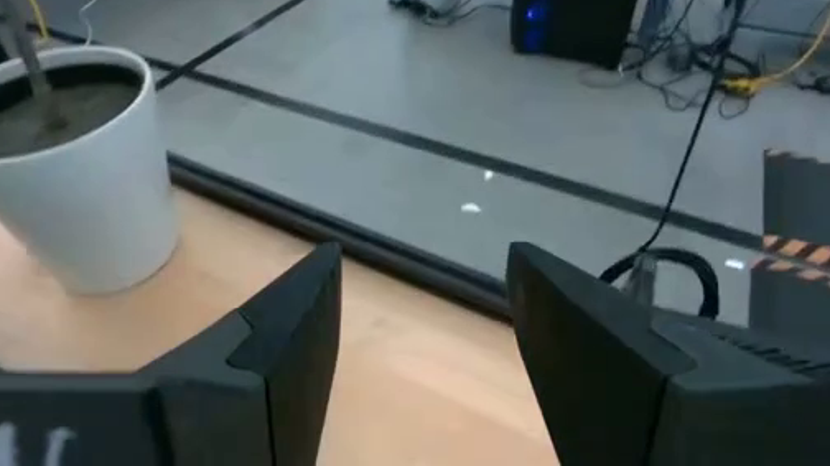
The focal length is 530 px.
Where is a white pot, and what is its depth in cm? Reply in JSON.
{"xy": [78, 195], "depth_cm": 30.3}
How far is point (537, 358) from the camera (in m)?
0.090
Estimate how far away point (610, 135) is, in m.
1.845
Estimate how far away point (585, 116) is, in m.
1.946
